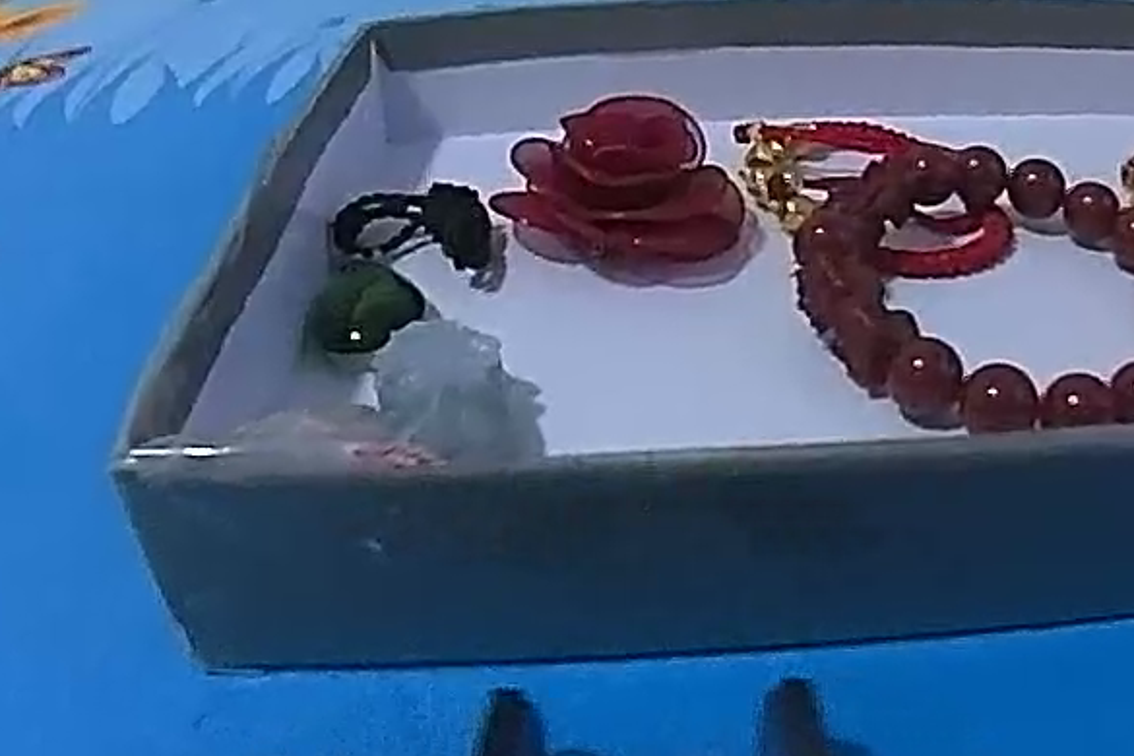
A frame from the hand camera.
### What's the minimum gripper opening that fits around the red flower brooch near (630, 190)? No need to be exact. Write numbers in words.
Thirty-nine millimetres

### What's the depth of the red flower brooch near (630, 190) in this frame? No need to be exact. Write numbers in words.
Two hundred nine millimetres

